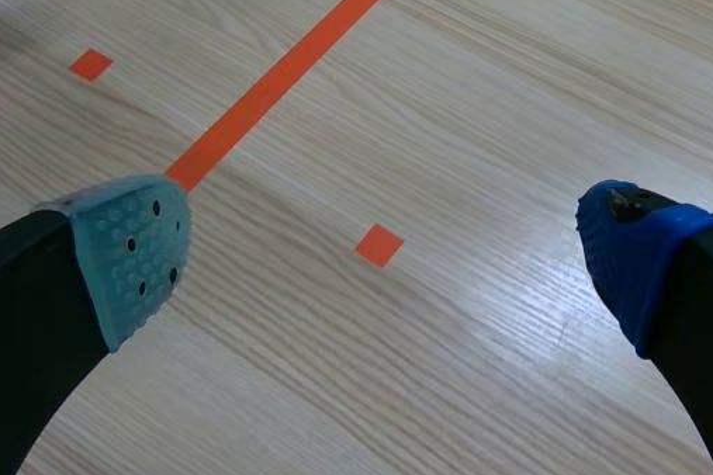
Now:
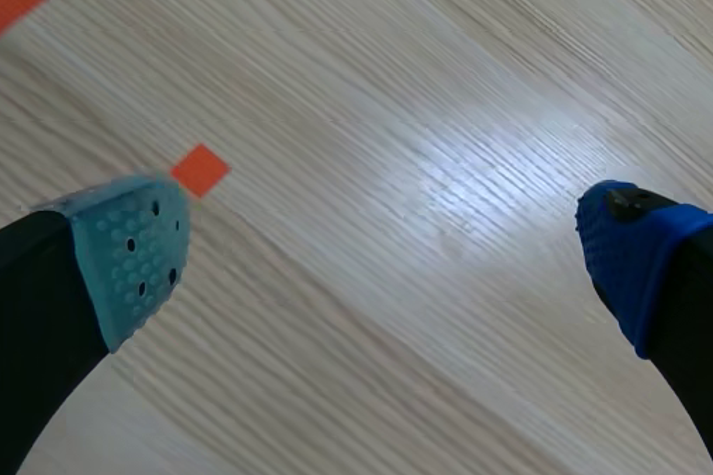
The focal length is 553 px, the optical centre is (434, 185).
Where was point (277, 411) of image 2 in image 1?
[472, 449]
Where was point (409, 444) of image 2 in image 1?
out of view
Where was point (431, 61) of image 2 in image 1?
[550, 135]
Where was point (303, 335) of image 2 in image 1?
[483, 377]
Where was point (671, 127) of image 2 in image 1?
out of view
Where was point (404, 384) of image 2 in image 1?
[582, 417]
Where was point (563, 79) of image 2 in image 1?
[668, 134]
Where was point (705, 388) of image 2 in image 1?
on the gripper
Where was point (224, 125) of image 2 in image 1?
[391, 207]
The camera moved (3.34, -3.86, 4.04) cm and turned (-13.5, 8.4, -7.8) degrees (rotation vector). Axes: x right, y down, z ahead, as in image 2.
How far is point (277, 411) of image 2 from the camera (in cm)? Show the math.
Match in image 1: (472, 449)
Lens distortion: small
Without the rotation = (472, 449) rotated by (13.5, -8.4, 7.8) degrees = (366, 301)
Parallax in y = 301 − 411 = -110 px
Pixels from centre = 301 − 185 = 116 px
Depth = (focal length × move down − pixels from centre × move ahead) ÷ parallax = (553 × (-3.86) − 116 × 4.04) ÷ (-110) = (-2134.58 − 468.64) ÷ (-110) = -2603.22 ÷ (-110) = 23.7 cm
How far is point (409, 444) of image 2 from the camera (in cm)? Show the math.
Match in image 1: out of view, so can't triangulate
Estimated depth ≈ 24.8 cm
